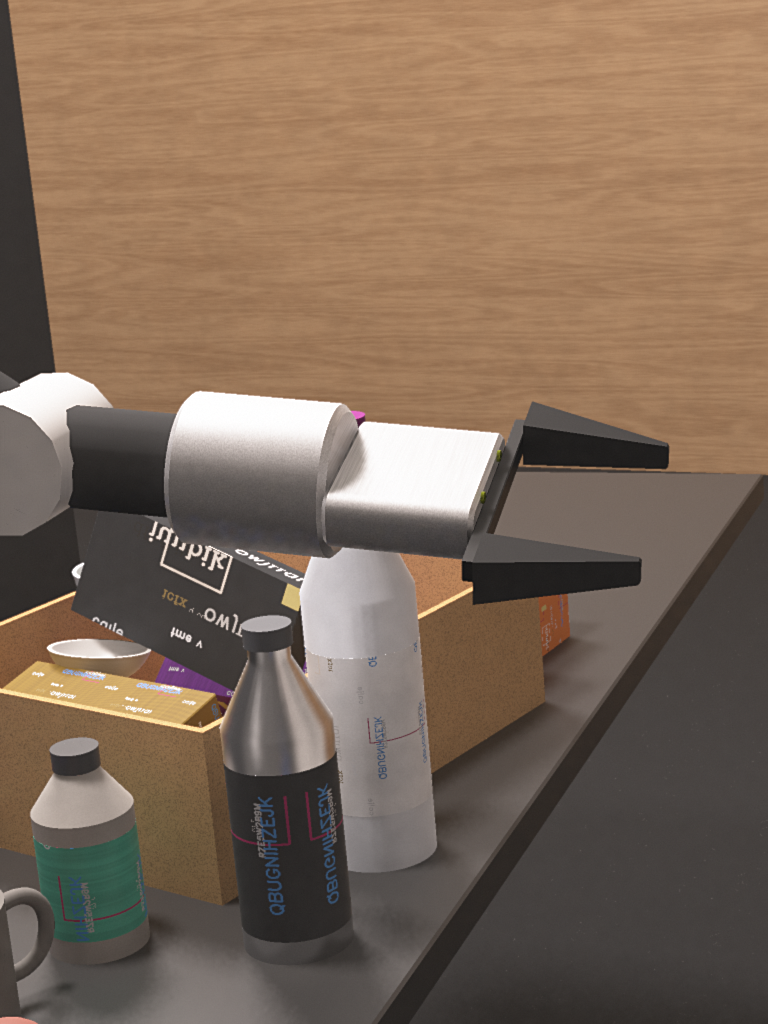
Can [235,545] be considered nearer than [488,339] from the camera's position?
Yes

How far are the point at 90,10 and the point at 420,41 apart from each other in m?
0.946

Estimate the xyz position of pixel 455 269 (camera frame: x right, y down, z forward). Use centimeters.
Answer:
(17.7, -60.1, 507.2)

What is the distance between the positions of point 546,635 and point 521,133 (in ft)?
10.912

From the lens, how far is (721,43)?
4632 millimetres

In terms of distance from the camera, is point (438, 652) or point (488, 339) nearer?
point (438, 652)

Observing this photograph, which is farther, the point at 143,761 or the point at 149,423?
the point at 143,761

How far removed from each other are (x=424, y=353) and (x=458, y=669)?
368.4 centimetres

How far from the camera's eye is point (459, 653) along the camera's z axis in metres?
1.525

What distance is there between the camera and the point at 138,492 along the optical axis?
85.1cm

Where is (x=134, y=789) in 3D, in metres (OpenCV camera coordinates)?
(-0.164, 0.182, 1.344)

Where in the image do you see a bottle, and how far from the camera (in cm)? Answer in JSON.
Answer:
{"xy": [372, 701], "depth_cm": 132.1}

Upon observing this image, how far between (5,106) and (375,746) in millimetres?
1339

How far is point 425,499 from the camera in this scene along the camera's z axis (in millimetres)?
812

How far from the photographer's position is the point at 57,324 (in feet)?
18.506

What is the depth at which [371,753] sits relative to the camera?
1.330 m

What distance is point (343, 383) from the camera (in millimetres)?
5299

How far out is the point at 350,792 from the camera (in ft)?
4.399
